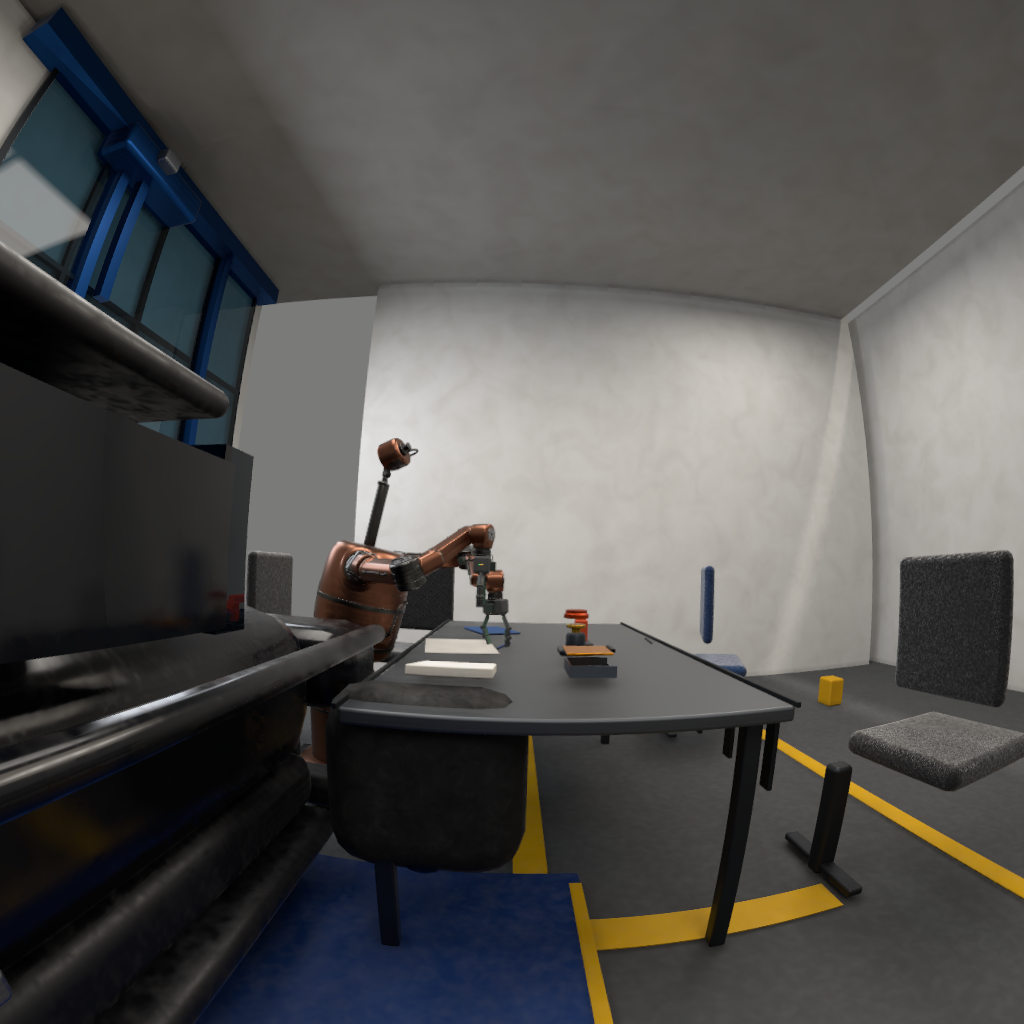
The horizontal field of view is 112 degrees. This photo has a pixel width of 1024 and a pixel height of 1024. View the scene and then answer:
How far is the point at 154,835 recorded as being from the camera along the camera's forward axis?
23.06 inches

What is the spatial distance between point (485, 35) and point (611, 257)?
274.9 centimetres

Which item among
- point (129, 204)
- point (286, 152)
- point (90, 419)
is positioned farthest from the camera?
point (286, 152)

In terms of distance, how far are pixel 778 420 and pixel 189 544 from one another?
5.634 m

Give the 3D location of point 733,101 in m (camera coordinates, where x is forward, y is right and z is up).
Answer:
(2.499, 1.475, 2.733)

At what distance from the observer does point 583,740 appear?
3030mm

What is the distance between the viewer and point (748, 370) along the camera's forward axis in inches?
202.14

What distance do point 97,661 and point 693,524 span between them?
4.985 meters

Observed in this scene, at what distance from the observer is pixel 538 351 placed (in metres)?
5.150

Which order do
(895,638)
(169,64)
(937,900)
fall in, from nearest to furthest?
(937,900) → (169,64) → (895,638)

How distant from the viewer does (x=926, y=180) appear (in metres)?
2.645

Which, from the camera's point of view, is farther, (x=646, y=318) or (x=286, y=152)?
(x=646, y=318)

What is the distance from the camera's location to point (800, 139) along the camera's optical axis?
2693mm

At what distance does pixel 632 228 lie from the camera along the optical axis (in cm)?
415.1

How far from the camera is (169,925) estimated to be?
576 millimetres

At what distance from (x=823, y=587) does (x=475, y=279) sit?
16.325 ft

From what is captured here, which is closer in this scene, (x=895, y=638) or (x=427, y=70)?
(x=427, y=70)

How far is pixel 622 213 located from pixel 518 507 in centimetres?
288.2

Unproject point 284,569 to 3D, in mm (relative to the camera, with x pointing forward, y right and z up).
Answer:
(2773, -1296, -328)

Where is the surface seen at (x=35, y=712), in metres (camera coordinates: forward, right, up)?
(0.416, -0.585, -0.246)

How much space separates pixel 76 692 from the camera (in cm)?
50.8

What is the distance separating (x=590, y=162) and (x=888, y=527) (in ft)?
15.940

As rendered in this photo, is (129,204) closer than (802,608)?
Yes
